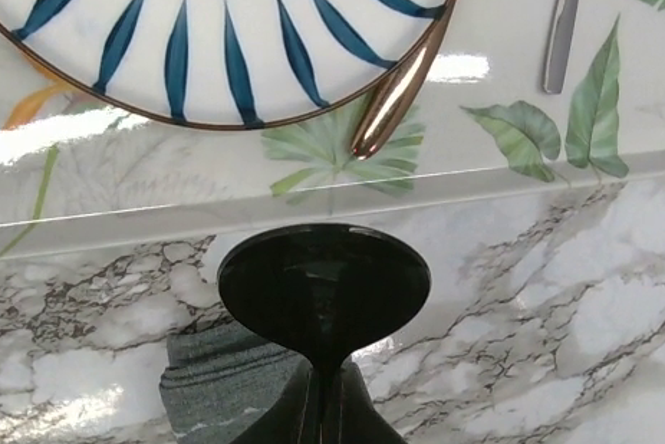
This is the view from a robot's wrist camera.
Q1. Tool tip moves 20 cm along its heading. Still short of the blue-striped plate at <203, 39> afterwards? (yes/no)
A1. no

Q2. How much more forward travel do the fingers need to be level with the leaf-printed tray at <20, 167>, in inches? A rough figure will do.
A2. 4 in

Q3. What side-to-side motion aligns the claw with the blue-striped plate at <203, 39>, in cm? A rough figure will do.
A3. 5 cm to the left

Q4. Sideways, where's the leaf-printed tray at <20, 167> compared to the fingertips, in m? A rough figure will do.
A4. 0.12 m to the left

